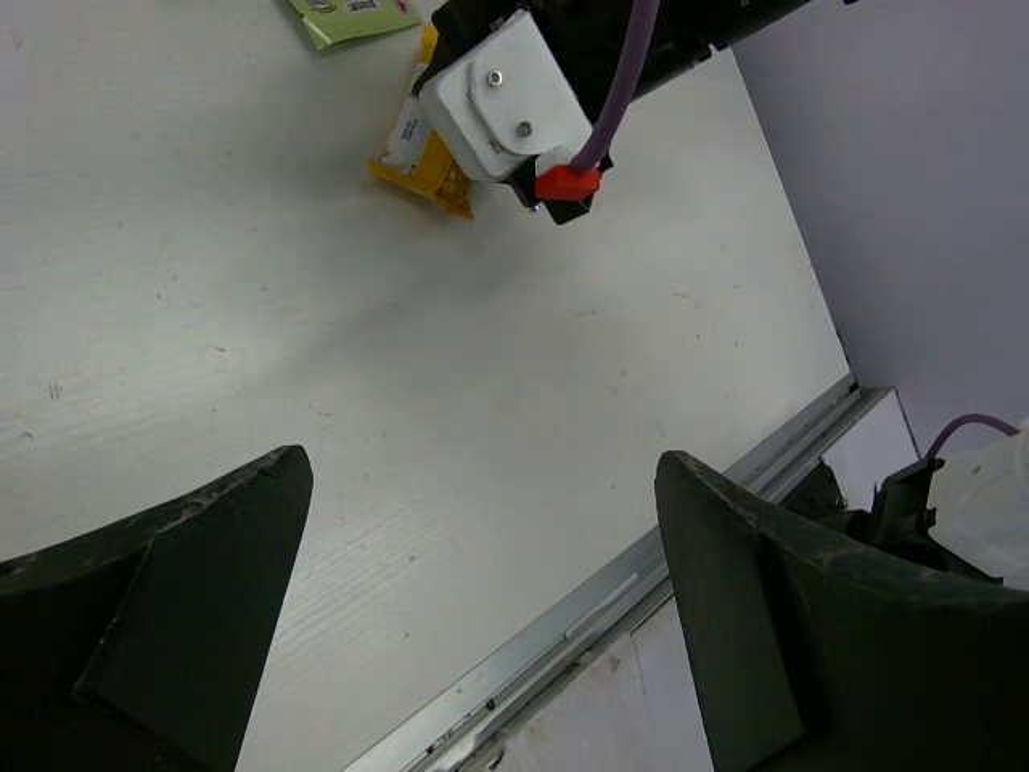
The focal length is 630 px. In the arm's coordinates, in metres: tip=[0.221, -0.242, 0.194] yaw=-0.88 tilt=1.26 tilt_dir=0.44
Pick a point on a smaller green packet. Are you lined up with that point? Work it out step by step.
Smaller green packet: at (359, 24)
Spot straight below the gripper: (252, 517)
Error right in the image ≈ 0.022 m
Error up in the image ≈ 0.280 m
Image right, in the arm's axes = (cos(yaw), sin(yaw)) = (cos(-0.88), sin(-0.88)) = (0.637, -0.771)
Image up, in the arm's axes = (-sin(yaw), cos(yaw)) = (0.771, 0.637)
Move = error right × image right + error up × image up = 0.022 × (0.637, -0.771) + 0.280 × (0.771, 0.637) = (0.230, 0.161) m
Goal = tip + move = (0.221, -0.242) + (0.230, 0.161) = (0.451, -0.081) m
Length of the move = √(0.230² + 0.161²) = 0.281 m
Lined up (within 0.02 m)? 0.281 ≥ 0.02, so no
